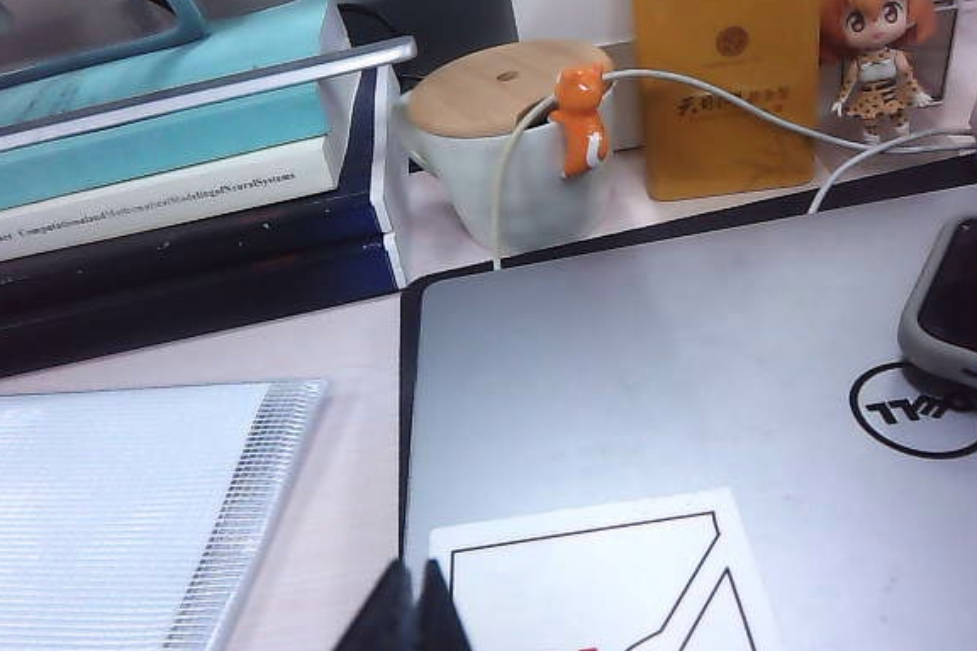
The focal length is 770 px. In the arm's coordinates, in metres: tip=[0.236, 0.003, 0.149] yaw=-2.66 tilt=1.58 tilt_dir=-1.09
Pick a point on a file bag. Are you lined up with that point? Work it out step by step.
File bag: at (94, 536)
Where the gripper would land, going straight down: below the picture
Error right in the picture ≈ -0.175 m
Error up in the picture ≈ 0.134 m
Picture right, in the arm's axes = (cos(yaw), sin(yaw)) = (cos(-2.66), sin(-2.66)) = (-0.886, -0.463)
Picture up, in the arm's axes = (-sin(yaw), cos(yaw)) = (0.463, -0.886)
Move = error right × picture right + error up × picture up = -0.175 × (-0.886, -0.463) + 0.134 × (0.463, -0.886) = (0.217, -0.038) m
Goal = tip + move = (0.236, 0.003) + (0.217, -0.038) = (0.453, -0.035) m
Distance to move = √(0.217² + (-0.038)²) = 0.220 m
Lined up (within 0.02 m)? 0.220 ≥ 0.02, so no
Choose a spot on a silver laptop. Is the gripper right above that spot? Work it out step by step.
Silver laptop: at (687, 375)
Where the gripper would land, going straight down: below the picture
Error right in the picture ≈ 0.053 m
Error up in the picture ≈ 0.148 m
Picture right, in the arm's axes = (cos(yaw), sin(yaw)) = (cos(-2.66), sin(-2.66)) = (-0.886, -0.463)
Picture up, in the arm's axes = (-sin(yaw), cos(yaw)) = (0.463, -0.886)
Move = error right × picture right + error up × picture up = 0.053 × (-0.886, -0.463) + 0.148 × (0.463, -0.886) = (0.022, -0.156) m
Goal = tip + move = (0.236, 0.003) + (0.022, -0.156) = (0.258, -0.153) m
Distance to move = √(0.022² + (-0.156)²) = 0.158 m
Lined up (within 0.02 m)? 0.158 ≥ 0.02, so no
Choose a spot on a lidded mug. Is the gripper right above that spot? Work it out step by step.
Lidded mug: at (499, 141)
Where the gripper would land, going straight down: below the picture
Error right in the picture ≈ -0.004 m
Error up in the picture ≈ 0.265 m
Picture right, in the arm's axes = (cos(yaw), sin(yaw)) = (cos(-2.66), sin(-2.66)) = (-0.886, -0.463)
Picture up, in the arm's axes = (-sin(yaw), cos(yaw)) = (0.463, -0.886)
Move = error right × picture right + error up × picture up = -0.004 × (-0.886, -0.463) + 0.265 × (0.463, -0.886) = (0.126, -0.233) m
Goal = tip + move = (0.236, 0.003) + (0.126, -0.233) = (0.362, -0.230) m
Distance to move = √(0.126² + (-0.233)²) = 0.265 m
Lined up (within 0.02 m)? 0.265 ≥ 0.02, so no
